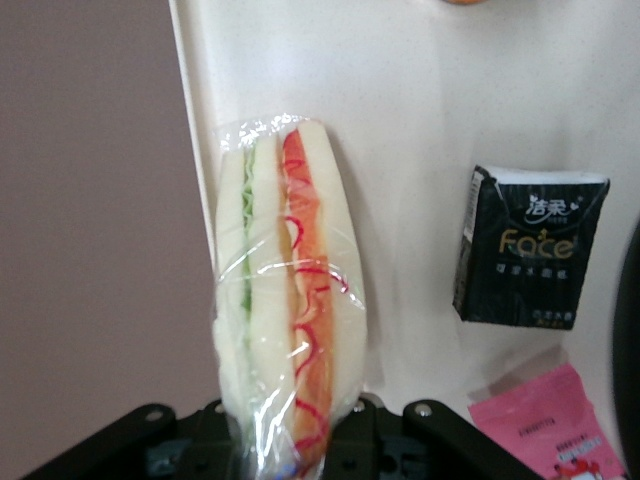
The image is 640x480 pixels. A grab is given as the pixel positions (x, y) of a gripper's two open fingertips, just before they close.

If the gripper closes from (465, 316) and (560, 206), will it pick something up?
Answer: No

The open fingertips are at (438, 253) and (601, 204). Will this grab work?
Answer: Yes

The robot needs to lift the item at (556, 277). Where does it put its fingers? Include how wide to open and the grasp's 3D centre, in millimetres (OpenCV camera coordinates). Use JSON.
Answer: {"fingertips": [[421, 281], [594, 280]], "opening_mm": 84, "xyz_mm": [92, 20, 194]}

